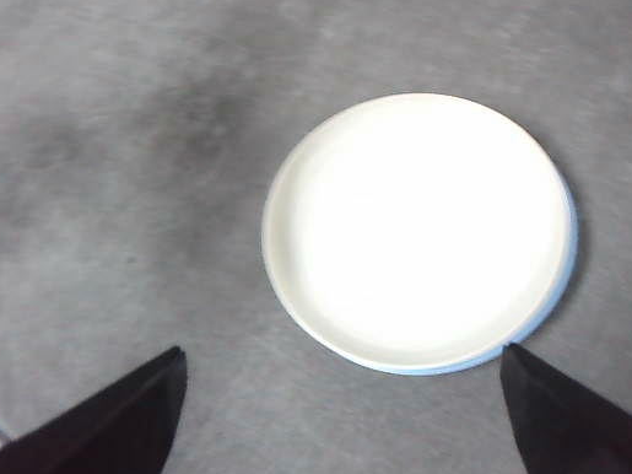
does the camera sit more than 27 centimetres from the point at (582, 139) Yes.
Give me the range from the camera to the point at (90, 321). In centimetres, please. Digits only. 45.0
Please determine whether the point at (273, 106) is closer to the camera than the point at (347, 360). No.
